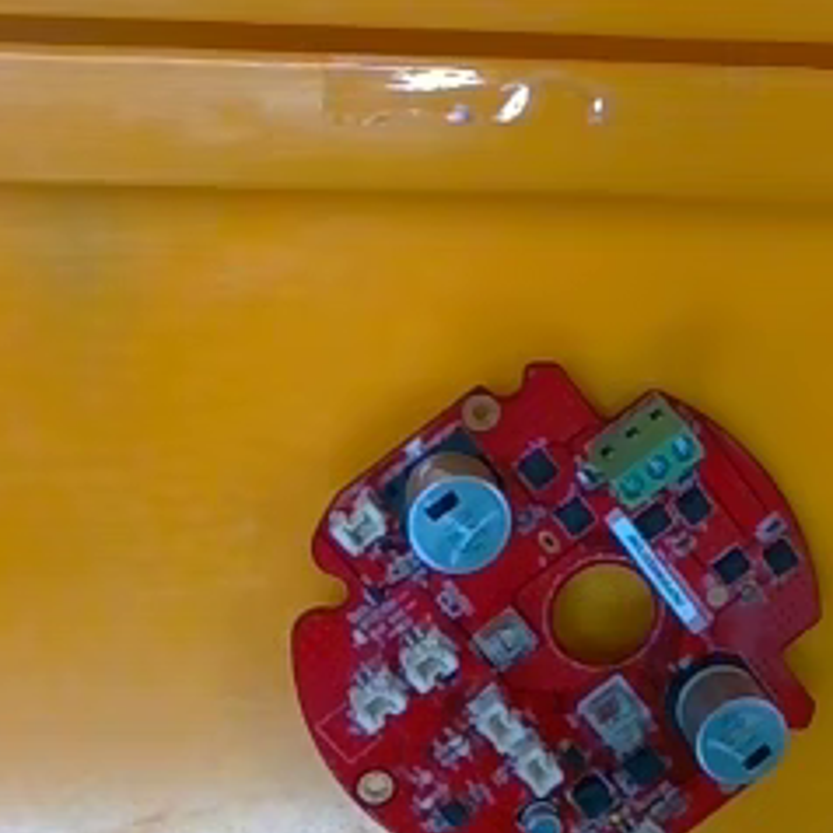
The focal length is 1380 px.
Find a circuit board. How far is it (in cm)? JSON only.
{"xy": [449, 687], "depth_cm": 23.6}
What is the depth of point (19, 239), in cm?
21.8
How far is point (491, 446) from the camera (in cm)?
22.8
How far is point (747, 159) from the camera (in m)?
0.156
